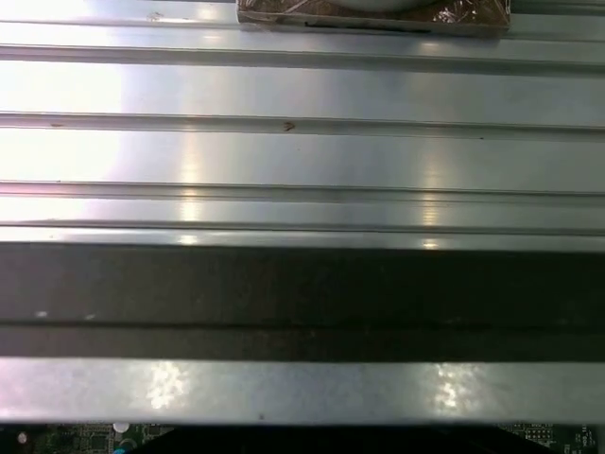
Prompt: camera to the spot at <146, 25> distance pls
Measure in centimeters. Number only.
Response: 22.2

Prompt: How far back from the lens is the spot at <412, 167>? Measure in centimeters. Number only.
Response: 22.4

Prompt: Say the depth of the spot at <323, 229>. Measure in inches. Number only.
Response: 8.8

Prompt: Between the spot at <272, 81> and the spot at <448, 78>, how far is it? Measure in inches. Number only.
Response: 4.1

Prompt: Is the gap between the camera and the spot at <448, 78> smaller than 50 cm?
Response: yes

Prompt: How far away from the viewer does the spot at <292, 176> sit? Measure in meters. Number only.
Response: 0.222

